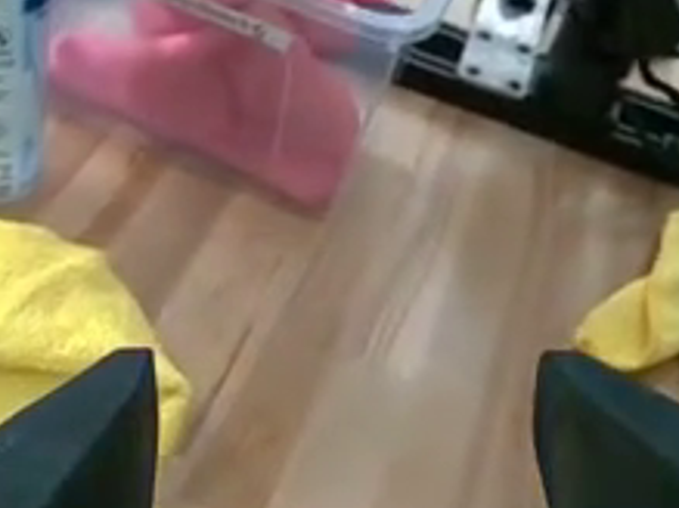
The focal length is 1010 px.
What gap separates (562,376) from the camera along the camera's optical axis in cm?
10.1

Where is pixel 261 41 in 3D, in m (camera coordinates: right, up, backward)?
(-0.044, 0.116, -0.545)

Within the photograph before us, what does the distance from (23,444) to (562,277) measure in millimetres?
564

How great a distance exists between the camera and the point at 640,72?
0.778 meters

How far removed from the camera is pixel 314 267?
574 millimetres

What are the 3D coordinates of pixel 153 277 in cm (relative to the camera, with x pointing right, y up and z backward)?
(-10.2, -1.2, -54.0)

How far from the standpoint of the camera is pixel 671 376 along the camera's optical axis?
577 millimetres

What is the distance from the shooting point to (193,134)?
61.5 centimetres

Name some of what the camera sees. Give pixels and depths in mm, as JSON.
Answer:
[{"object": "towel", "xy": [203, 48], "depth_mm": 571}]

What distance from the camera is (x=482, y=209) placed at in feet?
2.127

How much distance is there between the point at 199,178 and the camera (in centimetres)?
60.4

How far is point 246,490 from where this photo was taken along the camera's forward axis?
461 mm

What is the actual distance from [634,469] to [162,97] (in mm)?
549

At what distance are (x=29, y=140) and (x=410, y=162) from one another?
9.99 inches

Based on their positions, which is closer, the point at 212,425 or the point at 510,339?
the point at 212,425

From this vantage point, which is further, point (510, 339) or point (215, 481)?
point (510, 339)
